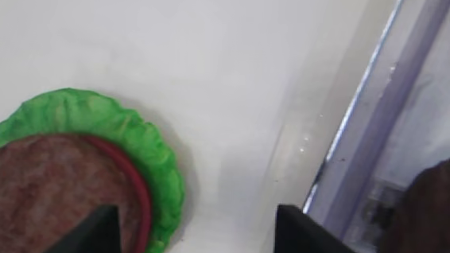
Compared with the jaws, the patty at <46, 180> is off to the left.
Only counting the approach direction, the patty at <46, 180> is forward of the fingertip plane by three inches.
